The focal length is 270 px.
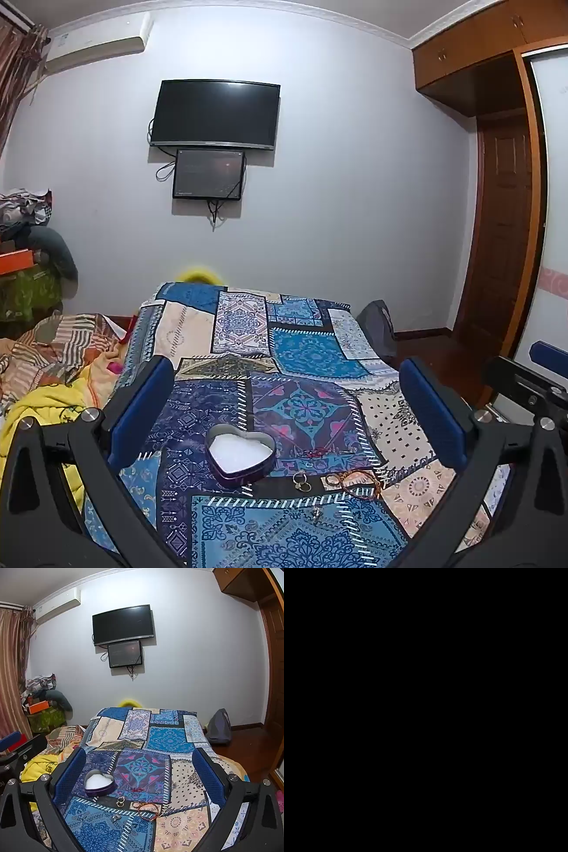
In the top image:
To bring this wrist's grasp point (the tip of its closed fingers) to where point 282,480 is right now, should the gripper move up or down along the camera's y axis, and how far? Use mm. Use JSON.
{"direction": "down", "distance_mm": 234}

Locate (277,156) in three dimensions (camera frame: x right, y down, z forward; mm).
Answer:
(-44, -761, 1478)

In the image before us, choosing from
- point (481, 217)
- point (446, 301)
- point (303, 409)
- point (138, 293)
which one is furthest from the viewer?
point (446, 301)

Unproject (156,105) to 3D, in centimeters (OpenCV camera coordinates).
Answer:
(-78.3, -108.2, 123.2)

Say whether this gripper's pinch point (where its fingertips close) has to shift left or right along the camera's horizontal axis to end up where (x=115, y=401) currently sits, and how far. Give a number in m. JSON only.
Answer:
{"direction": "left", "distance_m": 0.060}

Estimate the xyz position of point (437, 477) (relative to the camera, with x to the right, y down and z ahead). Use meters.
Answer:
(0.212, 0.269, 0.253)

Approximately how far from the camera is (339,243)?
1.706m

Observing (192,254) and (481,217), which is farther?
(481,217)

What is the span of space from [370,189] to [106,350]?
173.5cm

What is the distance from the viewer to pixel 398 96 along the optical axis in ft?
4.881

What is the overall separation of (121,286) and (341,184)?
155.8cm

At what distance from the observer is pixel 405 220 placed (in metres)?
1.759

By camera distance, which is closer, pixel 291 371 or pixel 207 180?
pixel 291 371

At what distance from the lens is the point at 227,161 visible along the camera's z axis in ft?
4.459

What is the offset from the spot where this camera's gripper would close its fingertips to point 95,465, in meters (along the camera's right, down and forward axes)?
(-0.051, 0.015, -0.086)

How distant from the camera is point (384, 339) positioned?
1.595 metres

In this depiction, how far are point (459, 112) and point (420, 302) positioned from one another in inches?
69.31

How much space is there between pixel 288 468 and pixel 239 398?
6.28 inches

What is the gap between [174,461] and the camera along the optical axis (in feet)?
0.952

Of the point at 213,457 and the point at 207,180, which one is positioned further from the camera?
the point at 207,180

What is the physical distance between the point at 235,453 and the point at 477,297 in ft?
7.190

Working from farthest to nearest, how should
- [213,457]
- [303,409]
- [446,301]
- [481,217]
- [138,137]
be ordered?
[446,301] → [481,217] → [138,137] → [303,409] → [213,457]

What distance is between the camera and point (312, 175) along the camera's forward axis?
5.086 ft

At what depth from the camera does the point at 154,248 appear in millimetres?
1480

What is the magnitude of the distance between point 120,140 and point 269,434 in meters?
1.719

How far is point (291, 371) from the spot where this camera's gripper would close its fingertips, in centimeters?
51.9

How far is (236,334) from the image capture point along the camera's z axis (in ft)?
2.623
